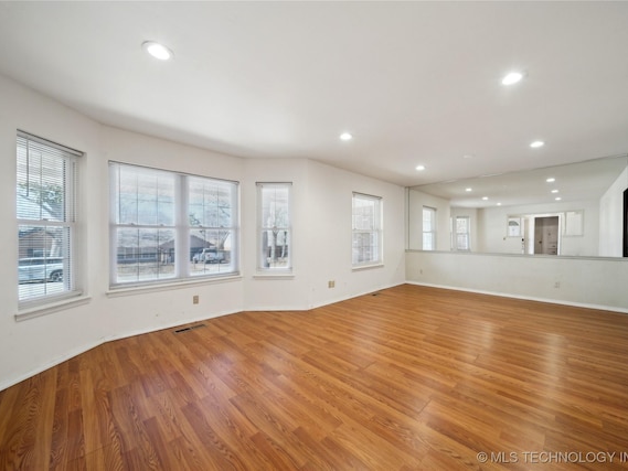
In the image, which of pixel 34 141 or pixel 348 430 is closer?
pixel 348 430

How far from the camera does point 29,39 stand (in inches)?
69.5

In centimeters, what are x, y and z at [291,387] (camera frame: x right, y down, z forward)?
(-17, 126, 209)

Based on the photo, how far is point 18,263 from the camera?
234cm

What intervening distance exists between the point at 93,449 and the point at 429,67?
3.37 meters

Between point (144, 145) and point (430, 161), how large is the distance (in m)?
4.35

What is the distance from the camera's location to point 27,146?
8.06ft

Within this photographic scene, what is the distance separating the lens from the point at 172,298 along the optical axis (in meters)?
3.60

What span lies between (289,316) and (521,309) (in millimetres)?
3962

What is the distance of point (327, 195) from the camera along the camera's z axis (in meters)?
4.62

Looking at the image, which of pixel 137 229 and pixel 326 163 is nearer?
pixel 137 229

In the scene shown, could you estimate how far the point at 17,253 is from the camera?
90.7 inches

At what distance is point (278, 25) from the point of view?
5.14ft

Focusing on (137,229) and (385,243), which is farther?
(385,243)

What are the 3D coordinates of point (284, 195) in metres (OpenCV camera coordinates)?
(-0.49, -0.69, 4.37)

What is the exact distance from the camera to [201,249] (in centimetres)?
394

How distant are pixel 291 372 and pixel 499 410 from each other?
1.64m

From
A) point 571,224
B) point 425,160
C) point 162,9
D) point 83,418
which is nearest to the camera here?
point 162,9

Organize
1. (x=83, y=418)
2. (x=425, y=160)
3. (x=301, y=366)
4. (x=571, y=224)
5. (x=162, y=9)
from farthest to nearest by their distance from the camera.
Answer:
(x=571, y=224), (x=425, y=160), (x=301, y=366), (x=83, y=418), (x=162, y=9)

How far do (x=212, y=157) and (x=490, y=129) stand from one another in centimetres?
383

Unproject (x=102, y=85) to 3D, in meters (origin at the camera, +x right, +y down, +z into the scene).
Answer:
(-1.84, -1.31, 2.29)

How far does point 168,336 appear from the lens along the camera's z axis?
3224mm

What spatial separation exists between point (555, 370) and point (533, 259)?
339 cm
